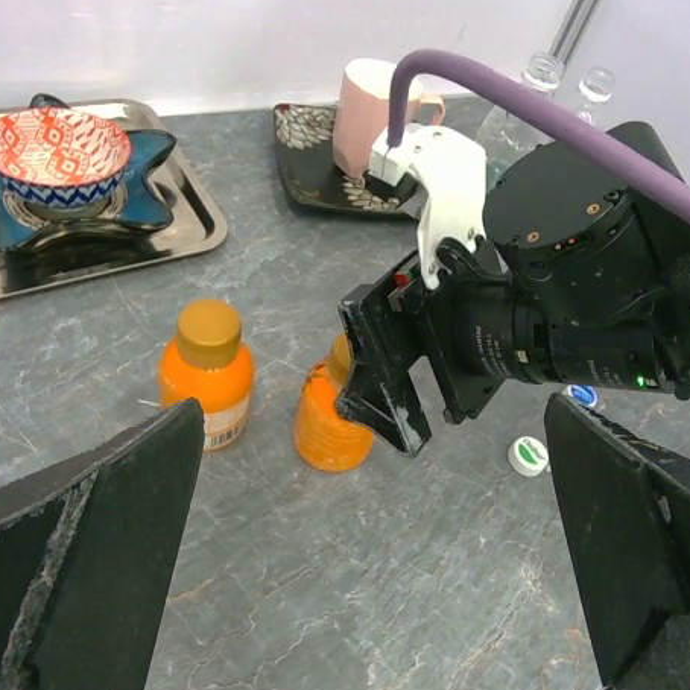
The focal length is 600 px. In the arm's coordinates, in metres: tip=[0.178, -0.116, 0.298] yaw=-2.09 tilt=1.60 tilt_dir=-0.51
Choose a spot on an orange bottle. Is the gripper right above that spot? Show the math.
Orange bottle: pixel (208, 365)
Going straight down, the gripper lands at: (264, 674)
Offset right in the image ~ -0.063 m
Offset up in the image ~ 0.151 m
Image right, in the arm's axes = (cos(yaw), sin(yaw)) = (cos(-2.09), sin(-2.09)) = (-0.496, -0.868)
Image up, in the arm's axes = (-sin(yaw), cos(yaw)) = (0.868, -0.496)
Move = offset right * image right + offset up * image up = -0.063 * (-0.496, -0.868) + 0.151 * (0.868, -0.496) = (0.162, -0.020) m
Target = tip + move = (0.178, -0.116) + (0.162, -0.020) = (0.340, -0.136) m
Distance to move = sqrt(0.162**2 + (-0.020)**2) = 0.163 m
Lined up (within 0.02 m)? 0.163 >= 0.02, so no
